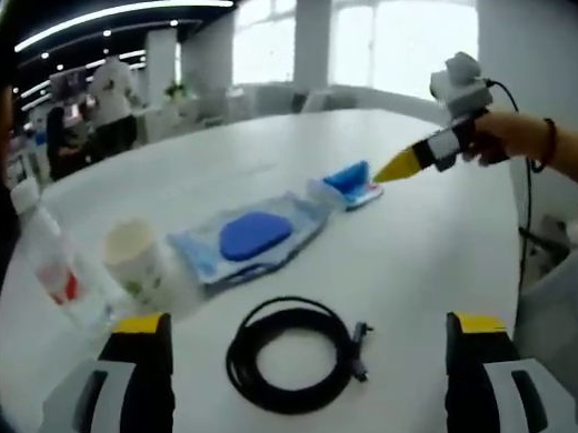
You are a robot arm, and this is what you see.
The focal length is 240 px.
Of the pair the white table at pixel x=430, y=255 and the smaller blue packet at pixel x=349, y=183, the one farther out is the smaller blue packet.
From the viewpoint of this photo, the white cup at pixel x=139, y=260 is 7.2 in away.
The depth of the point at x=270, y=338 is 7.9 in.
The additional distance from the camera to the point at x=269, y=88, beyond the point at x=218, y=278, is 81.3 in.
Compared with the point at x=139, y=332, the point at x=352, y=203 is farther from the lens by 12.7 in.
The point at x=253, y=358 has a depth from the camera of 7.1 in.
In this image, the depth of the point at x=425, y=94 is roughly 71.7 in.
As the crow flies, the smaller blue packet at pixel x=349, y=183 to the white table at pixel x=430, y=255 is 7.9 in.
